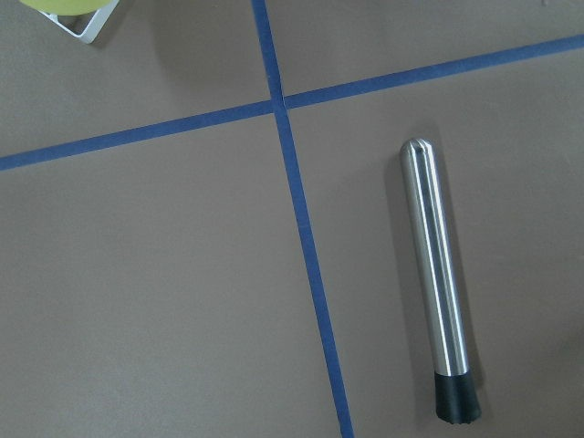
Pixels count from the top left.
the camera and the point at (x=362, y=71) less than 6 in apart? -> No
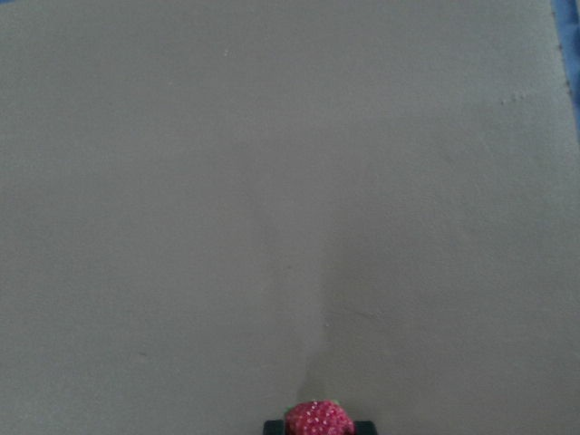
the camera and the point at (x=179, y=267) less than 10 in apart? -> Yes
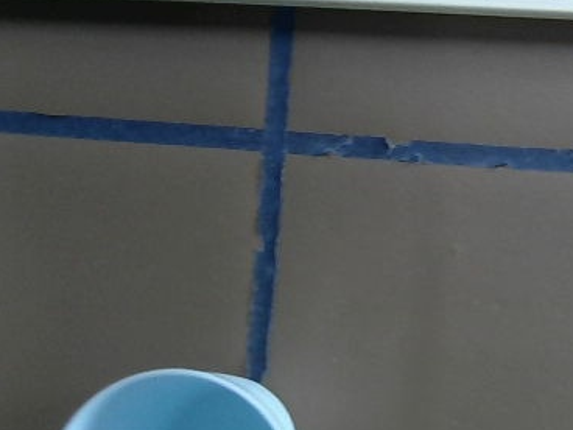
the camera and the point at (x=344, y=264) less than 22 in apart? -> Yes
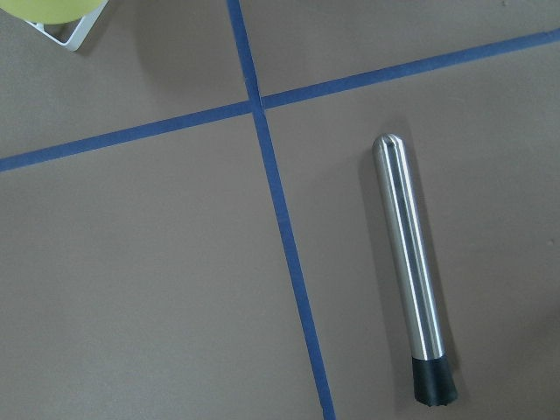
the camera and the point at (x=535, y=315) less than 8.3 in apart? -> No
